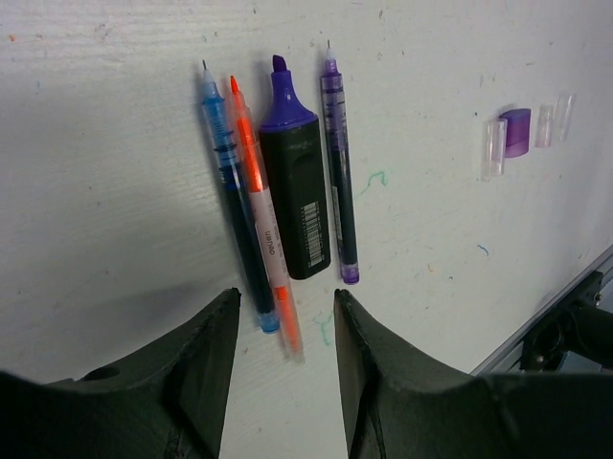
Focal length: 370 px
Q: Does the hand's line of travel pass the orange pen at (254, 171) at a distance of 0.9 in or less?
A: no
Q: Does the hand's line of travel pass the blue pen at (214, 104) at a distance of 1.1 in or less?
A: no
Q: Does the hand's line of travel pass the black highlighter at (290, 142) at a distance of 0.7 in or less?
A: no
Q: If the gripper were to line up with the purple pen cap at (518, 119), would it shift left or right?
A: right
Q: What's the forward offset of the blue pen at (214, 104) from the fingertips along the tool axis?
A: around 1.8 in
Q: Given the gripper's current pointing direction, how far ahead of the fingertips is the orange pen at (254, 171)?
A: around 1.6 in
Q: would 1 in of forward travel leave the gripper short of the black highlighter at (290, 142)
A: yes
